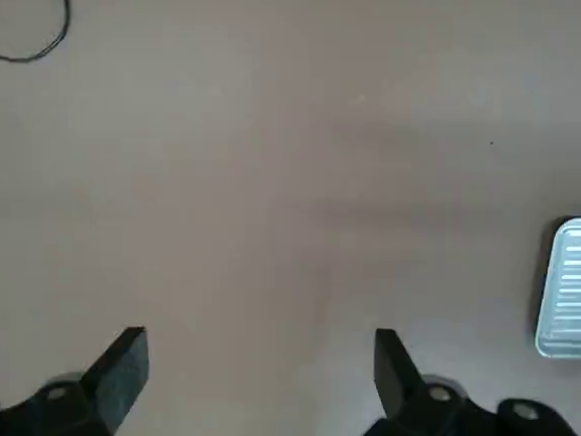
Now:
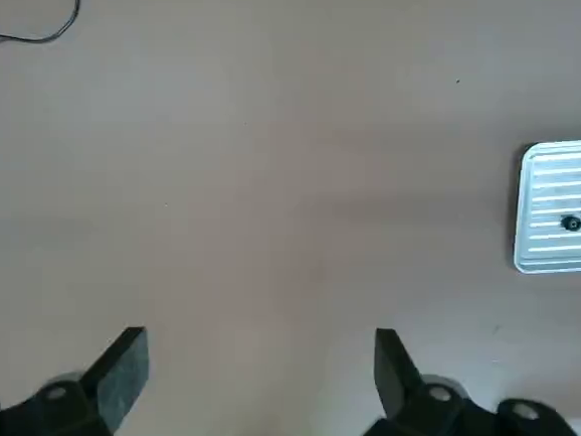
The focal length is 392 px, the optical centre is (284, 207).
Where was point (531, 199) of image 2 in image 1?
[560, 276]
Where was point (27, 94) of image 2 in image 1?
[3, 115]
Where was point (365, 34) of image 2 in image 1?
[393, 82]
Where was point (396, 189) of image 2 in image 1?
[412, 254]
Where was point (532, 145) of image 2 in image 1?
[567, 219]
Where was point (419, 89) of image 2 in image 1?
[448, 147]
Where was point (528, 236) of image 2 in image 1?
[553, 315]
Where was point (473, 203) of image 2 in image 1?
[496, 276]
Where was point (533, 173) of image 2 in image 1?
[565, 248]
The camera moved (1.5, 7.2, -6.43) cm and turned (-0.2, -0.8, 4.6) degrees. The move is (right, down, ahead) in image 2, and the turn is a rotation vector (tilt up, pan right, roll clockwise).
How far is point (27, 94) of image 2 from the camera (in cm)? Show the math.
Same point in image 1: (3, 115)
Lens distortion: small
Without the rotation = (3, 115) rotated by (0.2, 0.8, -4.6) degrees = (5, 137)
Shift in y = 137 - 94 = 43 px
Pixels from centre = 137 - 207 = -70 px
Depth = (focal length · move down - pixels from centre · move ahead) / shift = (392 · 7.2 - (-70) · (-6.43)) / 43 = (2822.4 - 450.1) / 43 = 2372.3 / 43 = 55.2 cm
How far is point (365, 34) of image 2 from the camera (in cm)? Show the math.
Same point in image 1: (393, 82)
Lens distortion: small
Without the rotation = (393, 82) rotated by (0.2, 0.8, -4.6) degrees = (389, 71)
Shift in y = 71 - 34 = 37 px
Pixels from centre = 71 - 207 = -136 px
Depth = (focal length · move down - pixels from centre · move ahead) / shift = (392 · 7.2 - (-136) · (-6.43)) / 37 = (2822.4 - 874.48) / 37 = 1947.92 / 37 = 52.6 cm
